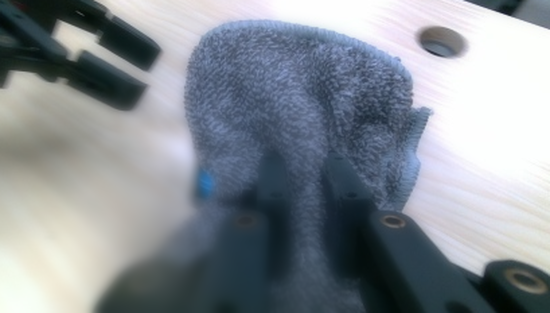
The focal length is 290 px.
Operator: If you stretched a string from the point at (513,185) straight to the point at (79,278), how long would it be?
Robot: 31.8 centimetres.
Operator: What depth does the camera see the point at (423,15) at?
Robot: 32.3 centimetres.
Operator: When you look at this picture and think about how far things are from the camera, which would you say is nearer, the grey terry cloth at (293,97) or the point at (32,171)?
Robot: The grey terry cloth at (293,97).
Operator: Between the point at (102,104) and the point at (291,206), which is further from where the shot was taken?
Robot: The point at (102,104).
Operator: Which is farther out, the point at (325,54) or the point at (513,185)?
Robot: The point at (513,185).
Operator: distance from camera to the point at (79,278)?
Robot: 19.2 centimetres.
